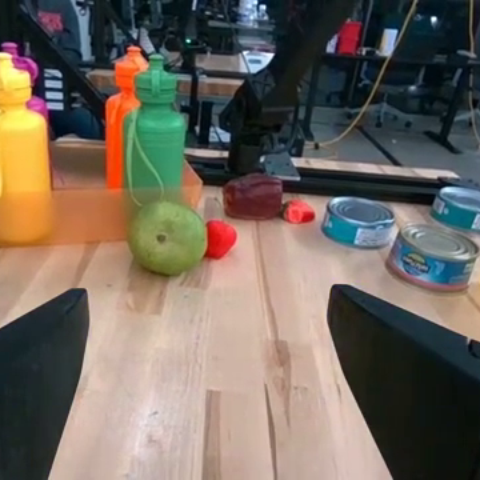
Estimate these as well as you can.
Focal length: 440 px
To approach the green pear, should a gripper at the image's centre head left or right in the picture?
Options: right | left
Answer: left
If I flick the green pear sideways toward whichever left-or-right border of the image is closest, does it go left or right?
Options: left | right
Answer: left
